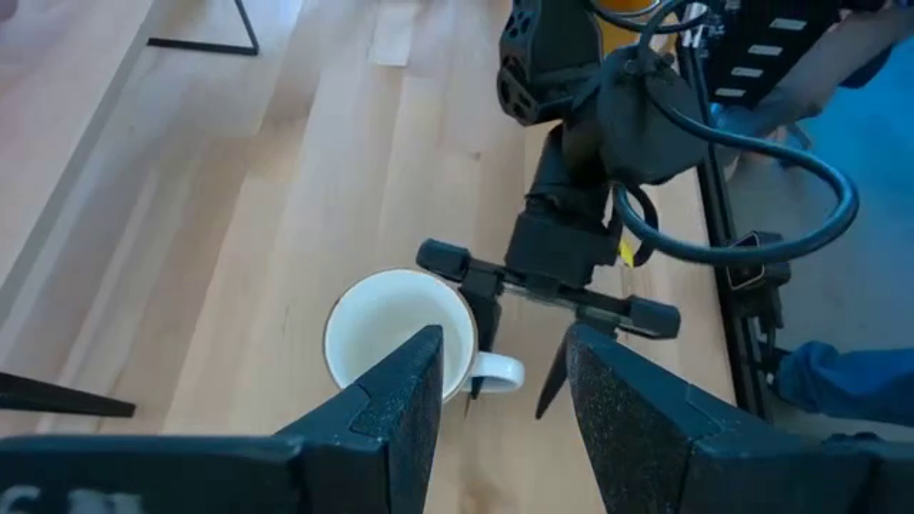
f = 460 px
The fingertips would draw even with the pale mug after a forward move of 17.5 cm.
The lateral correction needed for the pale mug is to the left.
